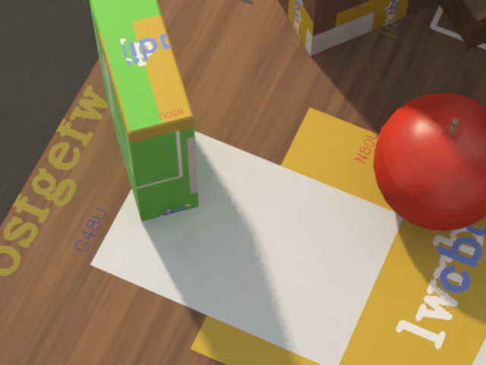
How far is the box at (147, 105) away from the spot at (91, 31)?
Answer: 97.9 cm
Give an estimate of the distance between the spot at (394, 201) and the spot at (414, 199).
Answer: 1.3 cm
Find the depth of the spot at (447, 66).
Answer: 67.1 cm
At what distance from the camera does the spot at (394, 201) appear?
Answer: 60.3 cm
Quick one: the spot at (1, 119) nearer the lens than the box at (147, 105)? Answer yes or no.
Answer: No
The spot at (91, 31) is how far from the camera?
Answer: 151.8 cm
